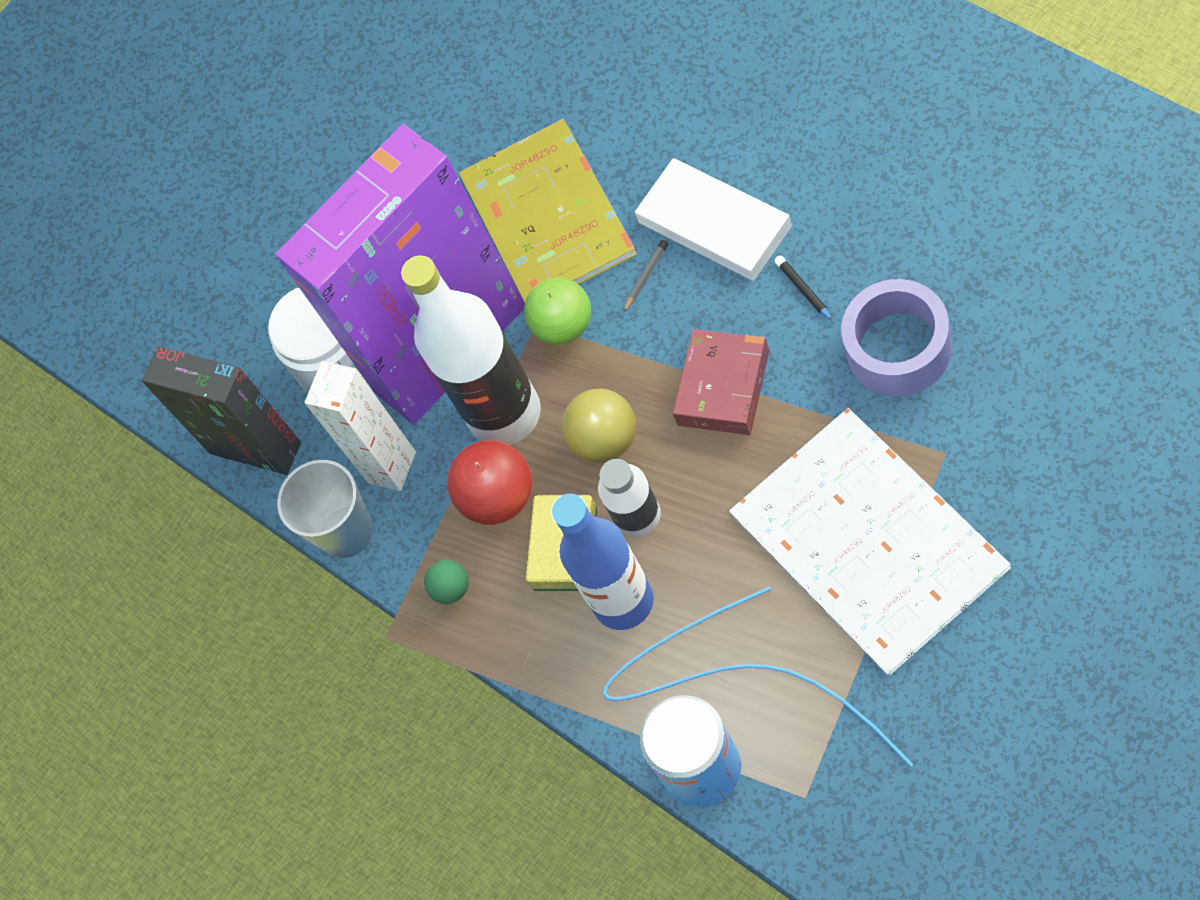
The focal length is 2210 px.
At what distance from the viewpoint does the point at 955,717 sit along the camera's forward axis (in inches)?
78.12

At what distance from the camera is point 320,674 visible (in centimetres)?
282.4

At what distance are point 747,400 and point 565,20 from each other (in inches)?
20.49

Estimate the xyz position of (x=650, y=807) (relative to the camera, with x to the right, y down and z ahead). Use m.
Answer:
(0.061, 0.431, 2.663)

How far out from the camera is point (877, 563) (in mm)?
2047

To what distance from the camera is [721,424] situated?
212.7 centimetres

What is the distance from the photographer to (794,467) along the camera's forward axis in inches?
82.78

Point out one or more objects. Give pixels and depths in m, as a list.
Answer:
- pen (802, 286): 2.179 m
- bottle (628, 498): 2.049 m

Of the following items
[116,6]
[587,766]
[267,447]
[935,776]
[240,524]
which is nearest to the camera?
[935,776]

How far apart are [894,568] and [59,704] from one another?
1311mm

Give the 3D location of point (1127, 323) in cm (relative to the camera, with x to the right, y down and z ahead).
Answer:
(50.2, -12.0, 210.1)

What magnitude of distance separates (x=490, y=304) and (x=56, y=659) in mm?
1034

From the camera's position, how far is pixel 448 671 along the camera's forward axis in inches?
109.79

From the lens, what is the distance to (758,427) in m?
2.138

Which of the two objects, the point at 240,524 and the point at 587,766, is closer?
the point at 587,766

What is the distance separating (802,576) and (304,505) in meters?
0.491

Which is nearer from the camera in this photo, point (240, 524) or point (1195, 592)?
point (1195, 592)

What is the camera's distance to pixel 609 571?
195.8 cm
